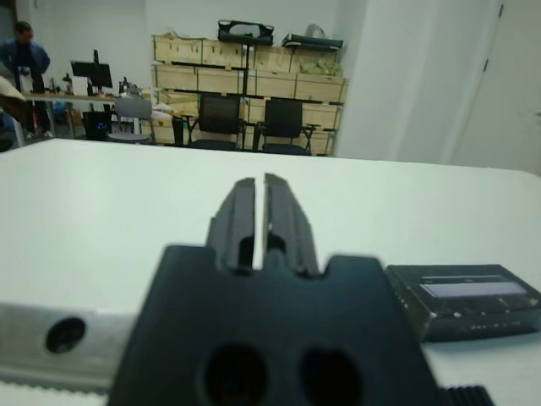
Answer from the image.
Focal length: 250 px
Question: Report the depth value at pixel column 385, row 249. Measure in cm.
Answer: 29.2

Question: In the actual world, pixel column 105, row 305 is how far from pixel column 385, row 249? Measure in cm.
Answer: 28.7

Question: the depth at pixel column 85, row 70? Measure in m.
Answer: 2.006

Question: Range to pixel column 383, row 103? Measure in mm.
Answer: 1706

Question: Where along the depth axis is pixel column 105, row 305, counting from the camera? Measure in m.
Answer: 0.194

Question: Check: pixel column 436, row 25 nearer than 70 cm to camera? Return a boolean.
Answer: false

